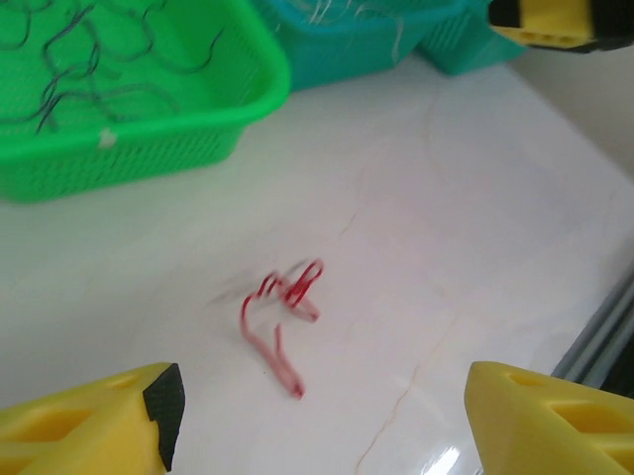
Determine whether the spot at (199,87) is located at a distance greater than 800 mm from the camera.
no
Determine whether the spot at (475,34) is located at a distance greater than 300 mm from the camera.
yes
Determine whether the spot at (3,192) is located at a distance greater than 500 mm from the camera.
no
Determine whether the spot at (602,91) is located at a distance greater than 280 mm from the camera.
yes
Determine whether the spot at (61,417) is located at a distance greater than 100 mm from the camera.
no
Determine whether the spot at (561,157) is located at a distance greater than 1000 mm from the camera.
no
